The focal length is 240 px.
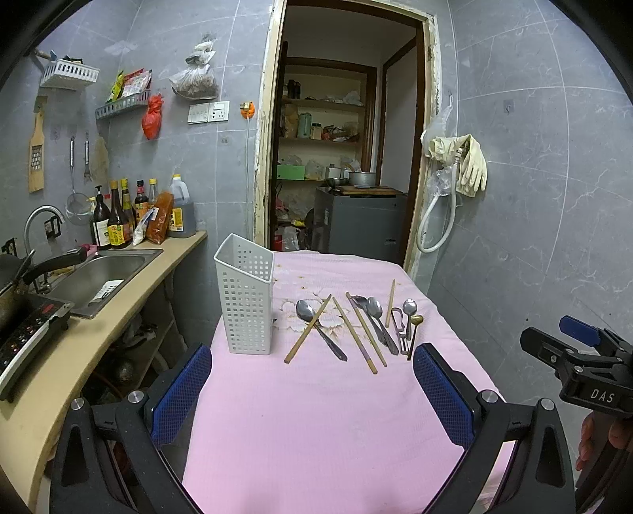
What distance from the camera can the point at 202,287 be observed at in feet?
3.460

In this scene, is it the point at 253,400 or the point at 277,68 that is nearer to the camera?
the point at 253,400

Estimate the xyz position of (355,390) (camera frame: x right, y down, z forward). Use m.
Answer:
(0.063, 0.168, 0.326)

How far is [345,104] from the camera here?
1.767 meters

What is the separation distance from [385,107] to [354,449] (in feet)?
7.286

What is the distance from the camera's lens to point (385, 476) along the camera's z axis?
199 mm

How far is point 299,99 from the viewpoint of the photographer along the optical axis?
1719mm

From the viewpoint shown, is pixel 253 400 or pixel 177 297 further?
pixel 177 297

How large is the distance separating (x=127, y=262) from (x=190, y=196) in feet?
1.225

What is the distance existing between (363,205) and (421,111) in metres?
0.638

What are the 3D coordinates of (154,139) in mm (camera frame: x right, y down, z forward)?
(-663, -572, 743)

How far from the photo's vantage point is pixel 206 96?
675 mm

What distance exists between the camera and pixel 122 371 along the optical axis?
1.969ft

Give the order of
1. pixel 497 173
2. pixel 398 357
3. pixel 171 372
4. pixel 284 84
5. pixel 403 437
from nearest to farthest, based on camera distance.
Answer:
pixel 171 372, pixel 403 437, pixel 398 357, pixel 497 173, pixel 284 84

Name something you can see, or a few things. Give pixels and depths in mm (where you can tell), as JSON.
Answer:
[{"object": "doorway", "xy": [340, 157], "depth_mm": 2082}, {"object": "pink tablecloth", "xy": [316, 414], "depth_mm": 283}, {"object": "white perforated utensil holder", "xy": [245, 295], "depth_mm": 326}, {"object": "cooktop", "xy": [28, 332]}, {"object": "sink", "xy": [99, 272]}, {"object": "small gold spoon", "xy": [415, 320], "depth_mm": 486}]

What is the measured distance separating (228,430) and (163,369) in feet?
3.468

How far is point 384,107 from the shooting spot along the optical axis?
64.46 inches

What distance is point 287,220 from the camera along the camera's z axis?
2.199 meters
